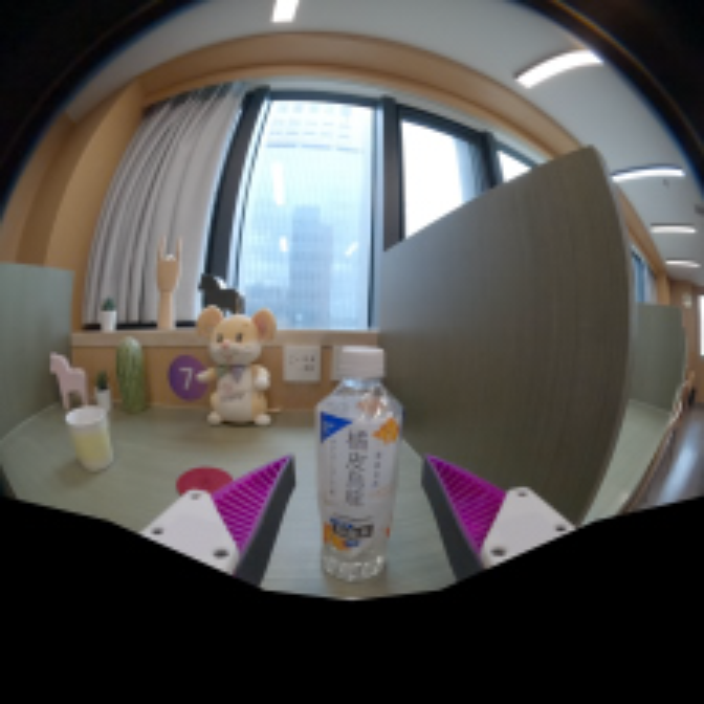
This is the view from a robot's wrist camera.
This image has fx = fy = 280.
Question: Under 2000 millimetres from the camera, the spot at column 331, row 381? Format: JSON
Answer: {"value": true}

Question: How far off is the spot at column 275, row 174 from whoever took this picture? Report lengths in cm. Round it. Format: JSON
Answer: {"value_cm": 117}

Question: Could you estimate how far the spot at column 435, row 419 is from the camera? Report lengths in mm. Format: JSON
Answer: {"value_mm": 413}

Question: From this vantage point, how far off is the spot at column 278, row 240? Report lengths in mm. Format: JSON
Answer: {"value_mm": 1231}

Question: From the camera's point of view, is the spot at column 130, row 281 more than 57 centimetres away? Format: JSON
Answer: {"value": true}

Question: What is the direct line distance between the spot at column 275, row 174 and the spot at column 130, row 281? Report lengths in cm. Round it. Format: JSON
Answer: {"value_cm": 89}

